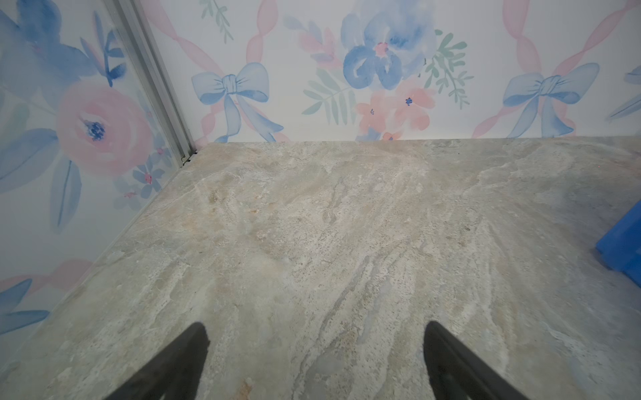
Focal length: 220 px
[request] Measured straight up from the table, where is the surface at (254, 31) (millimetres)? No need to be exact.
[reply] It's 163 mm up.
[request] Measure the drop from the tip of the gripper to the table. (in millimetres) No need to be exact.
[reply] The drop is 90 mm.
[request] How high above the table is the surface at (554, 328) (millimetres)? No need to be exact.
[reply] It's 0 mm up.
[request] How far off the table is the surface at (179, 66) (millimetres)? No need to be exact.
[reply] Its height is 124 mm.
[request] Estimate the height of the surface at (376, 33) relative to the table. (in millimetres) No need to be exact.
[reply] It's 151 mm up.
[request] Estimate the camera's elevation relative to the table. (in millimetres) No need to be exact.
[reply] The camera is at 189 mm.
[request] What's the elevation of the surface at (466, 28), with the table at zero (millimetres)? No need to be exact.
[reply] Its height is 151 mm.
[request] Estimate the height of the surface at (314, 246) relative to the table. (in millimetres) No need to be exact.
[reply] It's 0 mm up.
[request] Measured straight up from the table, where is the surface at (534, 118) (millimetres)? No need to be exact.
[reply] It's 18 mm up.
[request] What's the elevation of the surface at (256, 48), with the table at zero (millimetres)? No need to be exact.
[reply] It's 141 mm up.
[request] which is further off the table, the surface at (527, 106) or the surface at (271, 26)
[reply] It's the surface at (271, 26).
